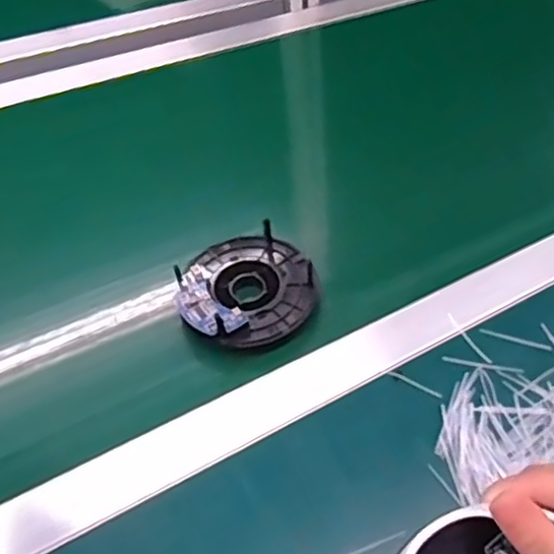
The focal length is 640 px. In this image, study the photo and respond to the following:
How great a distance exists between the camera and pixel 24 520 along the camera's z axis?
65.3 centimetres

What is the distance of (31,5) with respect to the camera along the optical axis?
1.439 m

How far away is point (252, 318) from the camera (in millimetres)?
479

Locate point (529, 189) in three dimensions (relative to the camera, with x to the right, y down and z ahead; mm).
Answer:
(367, -127, 873)

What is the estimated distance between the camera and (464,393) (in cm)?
43.3

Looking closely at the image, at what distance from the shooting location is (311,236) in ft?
3.712

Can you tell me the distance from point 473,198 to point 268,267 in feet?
1.794

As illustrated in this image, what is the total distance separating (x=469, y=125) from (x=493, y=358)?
554 mm

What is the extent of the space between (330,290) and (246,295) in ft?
2.020

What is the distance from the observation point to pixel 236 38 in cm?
84.4

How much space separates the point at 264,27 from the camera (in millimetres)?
827

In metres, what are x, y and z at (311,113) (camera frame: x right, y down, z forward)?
(0.056, -0.248, 0.954)

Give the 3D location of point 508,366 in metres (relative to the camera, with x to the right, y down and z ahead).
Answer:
(0.169, 0.065, 0.446)

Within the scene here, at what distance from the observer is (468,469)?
15.75 inches

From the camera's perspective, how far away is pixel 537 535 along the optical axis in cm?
25.8

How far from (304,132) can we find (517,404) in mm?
651
